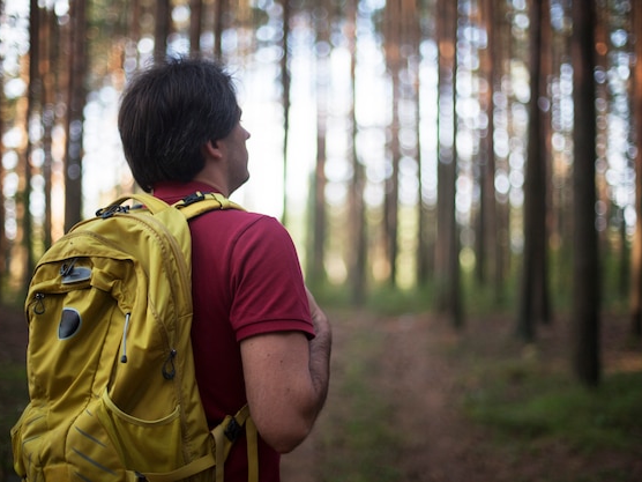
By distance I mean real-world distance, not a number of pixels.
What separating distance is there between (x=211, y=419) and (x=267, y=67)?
22433mm

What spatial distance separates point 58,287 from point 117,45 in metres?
20.1

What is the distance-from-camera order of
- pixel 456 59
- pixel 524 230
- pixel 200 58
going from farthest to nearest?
pixel 456 59 → pixel 524 230 → pixel 200 58

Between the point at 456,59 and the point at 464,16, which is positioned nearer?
the point at 456,59

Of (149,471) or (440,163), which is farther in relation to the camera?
(440,163)

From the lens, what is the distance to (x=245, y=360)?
1437 millimetres

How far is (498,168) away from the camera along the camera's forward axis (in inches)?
1291

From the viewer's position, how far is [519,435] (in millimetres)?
8103

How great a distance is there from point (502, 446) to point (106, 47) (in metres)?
18.1

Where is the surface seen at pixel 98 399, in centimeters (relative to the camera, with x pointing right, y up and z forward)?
(-57, -40, 143)

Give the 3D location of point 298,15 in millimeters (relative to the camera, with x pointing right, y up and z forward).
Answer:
(-907, 9022, 22551)

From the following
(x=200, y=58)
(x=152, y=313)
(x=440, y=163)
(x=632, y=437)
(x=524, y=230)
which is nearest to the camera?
(x=152, y=313)

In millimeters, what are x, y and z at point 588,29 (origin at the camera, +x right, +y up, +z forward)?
(4200, 3322, 8923)

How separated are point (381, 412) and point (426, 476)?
2.20m

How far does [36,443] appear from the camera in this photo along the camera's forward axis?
149cm

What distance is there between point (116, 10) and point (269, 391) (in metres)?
19.7

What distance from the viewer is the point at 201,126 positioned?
5.42 feet

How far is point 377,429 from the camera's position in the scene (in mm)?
8249

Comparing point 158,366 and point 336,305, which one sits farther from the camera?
point 336,305

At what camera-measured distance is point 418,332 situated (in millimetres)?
15915

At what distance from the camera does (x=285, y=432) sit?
4.74 ft

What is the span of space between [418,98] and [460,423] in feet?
55.6

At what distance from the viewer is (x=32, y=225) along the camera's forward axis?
10.4 meters
